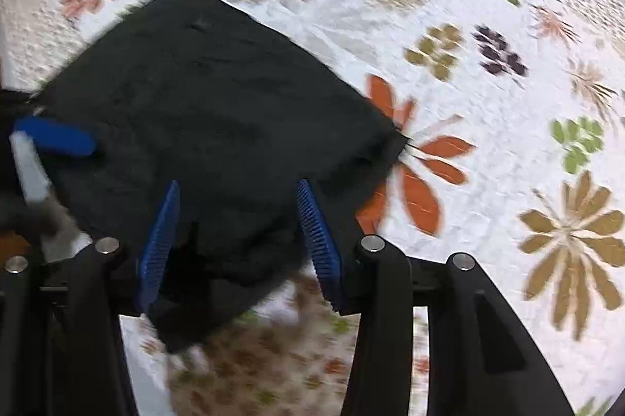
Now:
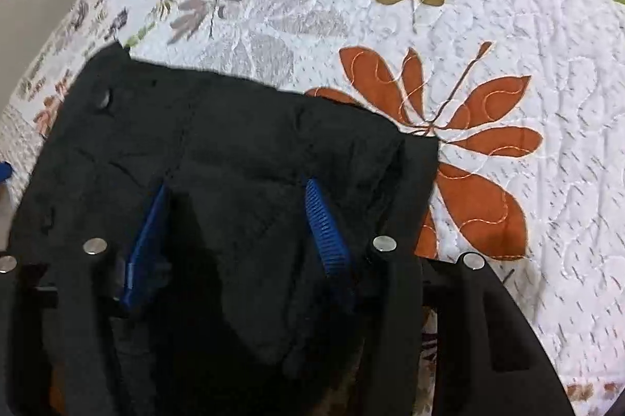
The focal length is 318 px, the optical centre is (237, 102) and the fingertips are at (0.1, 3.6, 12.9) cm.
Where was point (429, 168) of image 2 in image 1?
[393, 157]
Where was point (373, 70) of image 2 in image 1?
[383, 96]
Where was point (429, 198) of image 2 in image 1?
[387, 176]
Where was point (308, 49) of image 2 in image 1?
[346, 62]
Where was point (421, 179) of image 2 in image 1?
[388, 162]
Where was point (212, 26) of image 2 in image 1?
[271, 7]
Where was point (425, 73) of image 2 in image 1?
[414, 113]
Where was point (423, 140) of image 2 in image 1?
[401, 140]
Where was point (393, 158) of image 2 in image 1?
[378, 143]
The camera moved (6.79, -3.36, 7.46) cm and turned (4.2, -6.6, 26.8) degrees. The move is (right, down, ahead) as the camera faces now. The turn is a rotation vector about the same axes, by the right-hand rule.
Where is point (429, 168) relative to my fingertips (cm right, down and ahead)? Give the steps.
Same point in image 1: (393, 157)
Lens distortion: too large to triangulate
Depth ≈ 11.7 cm
Right of the camera ≈ 8.3 cm
Down from the camera ≈ 2.8 cm
From the fingertips = (right, down, depth) - fingertips = (8.3, 2.8, 11.7) - (0.1, 3.6, 12.9) = (8.2, -0.8, -1.2) cm
Between the fingers? no
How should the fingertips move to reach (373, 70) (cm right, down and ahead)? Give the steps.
Same point in image 1: (383, 96)
Lens distortion: too large to triangulate
Depth ≈ 17.6 cm
Right of the camera ≈ 8.1 cm
Down from the camera ≈ -1.9 cm
From the fingertips = (right, down, depth) - fingertips = (8.1, -1.9, 17.6) - (0.1, 3.6, 12.9) = (8.0, -5.5, 4.7) cm
Between the fingers? no
